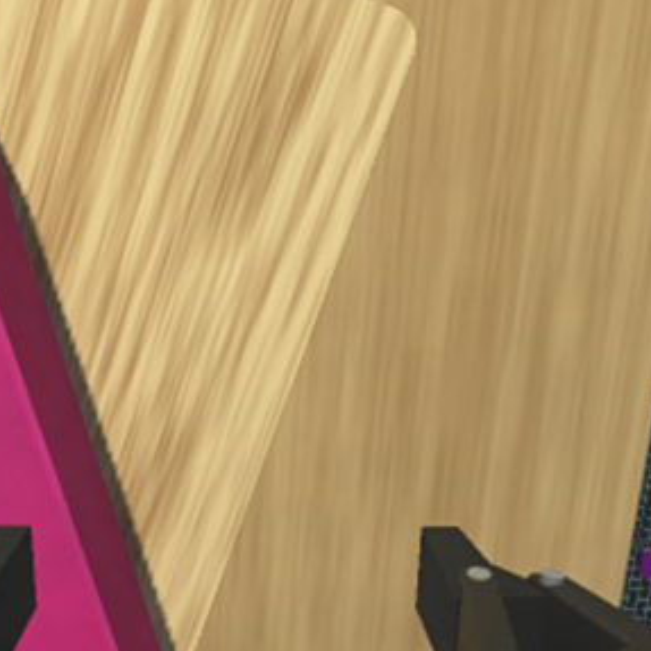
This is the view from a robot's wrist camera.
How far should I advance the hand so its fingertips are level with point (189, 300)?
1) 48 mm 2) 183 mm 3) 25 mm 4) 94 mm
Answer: 4
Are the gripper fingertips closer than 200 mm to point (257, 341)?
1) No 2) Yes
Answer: 2
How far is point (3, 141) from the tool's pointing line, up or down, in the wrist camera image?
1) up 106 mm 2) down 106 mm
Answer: 1
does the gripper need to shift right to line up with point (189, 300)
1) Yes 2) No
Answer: 2
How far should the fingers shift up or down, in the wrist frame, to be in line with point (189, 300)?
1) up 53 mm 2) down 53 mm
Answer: 1
